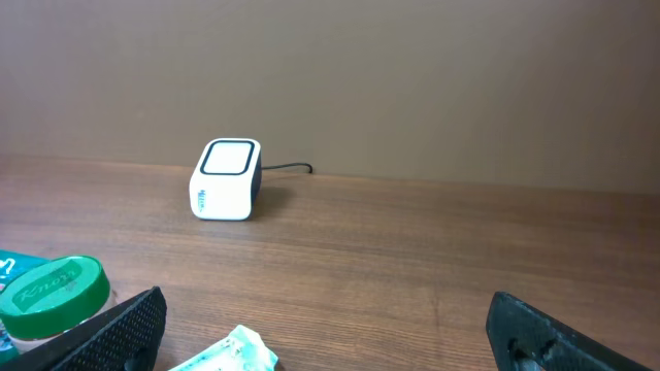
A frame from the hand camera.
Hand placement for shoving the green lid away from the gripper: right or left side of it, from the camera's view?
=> Right
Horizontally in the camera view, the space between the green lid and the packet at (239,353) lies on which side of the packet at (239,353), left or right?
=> Left
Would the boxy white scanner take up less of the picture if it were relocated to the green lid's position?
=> No
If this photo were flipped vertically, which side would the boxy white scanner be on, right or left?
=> Left
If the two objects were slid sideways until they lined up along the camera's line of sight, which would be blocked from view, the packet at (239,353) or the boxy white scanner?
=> The boxy white scanner
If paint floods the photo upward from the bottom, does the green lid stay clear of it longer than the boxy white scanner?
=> No
